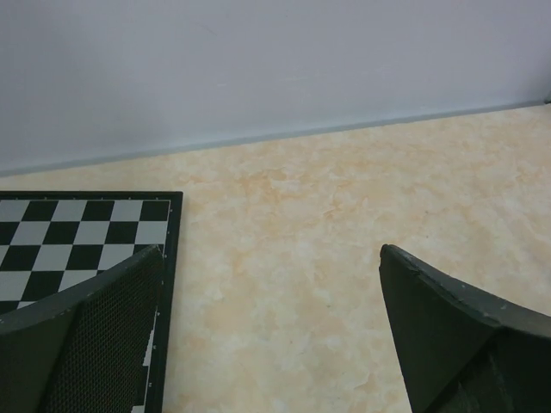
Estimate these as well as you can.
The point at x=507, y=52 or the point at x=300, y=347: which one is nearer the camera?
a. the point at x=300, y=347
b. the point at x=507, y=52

a

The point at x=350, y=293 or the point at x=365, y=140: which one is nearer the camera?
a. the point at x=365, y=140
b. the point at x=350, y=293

b

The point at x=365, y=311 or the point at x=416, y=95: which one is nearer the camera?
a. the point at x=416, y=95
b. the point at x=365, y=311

b

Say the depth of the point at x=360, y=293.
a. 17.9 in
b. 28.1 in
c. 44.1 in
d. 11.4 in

a

